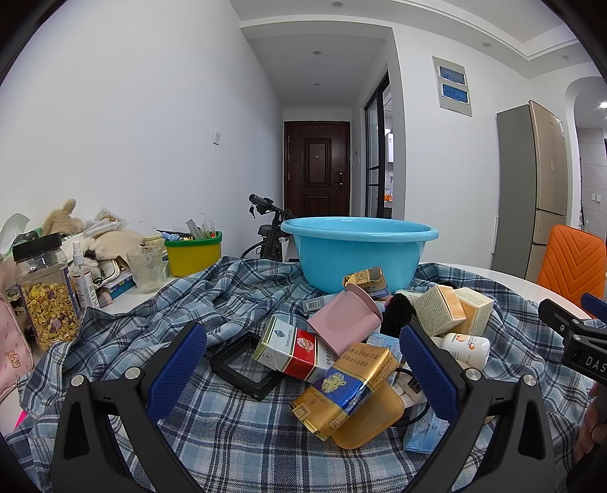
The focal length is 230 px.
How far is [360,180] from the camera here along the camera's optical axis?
3369 mm

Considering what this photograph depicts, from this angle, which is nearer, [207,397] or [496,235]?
[207,397]

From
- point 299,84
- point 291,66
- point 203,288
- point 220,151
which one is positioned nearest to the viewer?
point 203,288

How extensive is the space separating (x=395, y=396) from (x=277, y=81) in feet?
11.21

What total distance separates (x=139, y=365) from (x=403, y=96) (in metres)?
1.90

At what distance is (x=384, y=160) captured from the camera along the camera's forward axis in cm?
232.7

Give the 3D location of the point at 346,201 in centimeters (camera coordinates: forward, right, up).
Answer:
(410.5, 78.3, 99.0)

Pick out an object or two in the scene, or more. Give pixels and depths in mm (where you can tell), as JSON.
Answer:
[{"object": "plaid cloth", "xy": [235, 429], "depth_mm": 150}, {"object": "blue plastic basin", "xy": [359, 252], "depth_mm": 326}, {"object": "glass", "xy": [146, 267]}, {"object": "spray bottle", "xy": [84, 277]}, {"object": "pink cup", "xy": [347, 321], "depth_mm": 228}, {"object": "yellow bin", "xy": [194, 254], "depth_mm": 476}]

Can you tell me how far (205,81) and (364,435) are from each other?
1504 mm

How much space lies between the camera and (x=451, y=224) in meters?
1.52

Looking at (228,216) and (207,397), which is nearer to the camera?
(207,397)

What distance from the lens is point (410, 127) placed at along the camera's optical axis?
135.2 cm

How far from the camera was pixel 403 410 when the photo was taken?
13.6cm

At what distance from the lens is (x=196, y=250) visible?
47.4 centimetres

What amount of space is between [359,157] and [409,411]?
3633 millimetres

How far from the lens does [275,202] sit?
333.8cm

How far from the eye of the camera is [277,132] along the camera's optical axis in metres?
3.18

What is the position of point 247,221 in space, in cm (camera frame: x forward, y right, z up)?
(203.4, -49.8, 30.6)
